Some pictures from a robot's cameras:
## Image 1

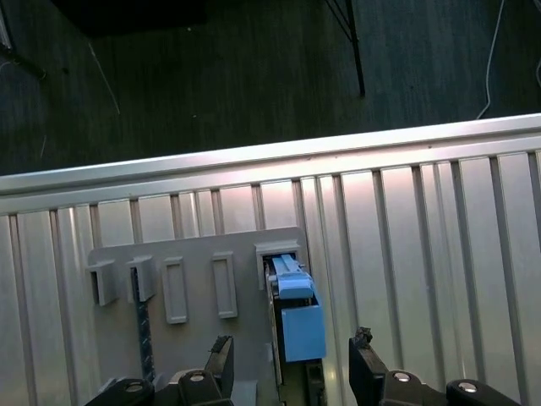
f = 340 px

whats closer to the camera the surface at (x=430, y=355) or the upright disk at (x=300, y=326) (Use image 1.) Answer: The upright disk at (x=300, y=326) is closest.
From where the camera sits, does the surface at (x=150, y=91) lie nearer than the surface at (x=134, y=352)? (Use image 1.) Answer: no
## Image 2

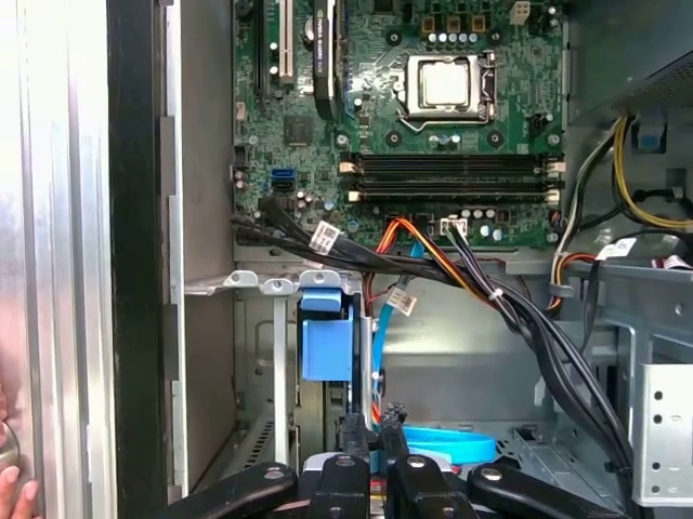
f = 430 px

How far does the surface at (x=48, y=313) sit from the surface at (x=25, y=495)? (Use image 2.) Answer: That's roughly 152 mm.
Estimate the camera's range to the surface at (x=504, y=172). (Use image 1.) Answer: Looks like 329 mm.
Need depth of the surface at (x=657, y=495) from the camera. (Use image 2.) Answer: Looks like 179 mm.
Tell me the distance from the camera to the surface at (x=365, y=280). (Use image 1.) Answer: I'd say 325 mm.
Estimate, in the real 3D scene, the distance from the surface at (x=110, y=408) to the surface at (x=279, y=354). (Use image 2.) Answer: Approximately 242 mm.
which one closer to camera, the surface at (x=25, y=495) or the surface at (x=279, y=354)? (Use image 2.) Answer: The closer one is the surface at (x=279, y=354).
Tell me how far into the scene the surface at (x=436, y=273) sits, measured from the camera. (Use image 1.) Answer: About 325 mm.
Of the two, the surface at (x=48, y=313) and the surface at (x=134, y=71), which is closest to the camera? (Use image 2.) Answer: The surface at (x=134, y=71).
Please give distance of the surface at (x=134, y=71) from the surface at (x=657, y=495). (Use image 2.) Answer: That's roughly 275 mm.
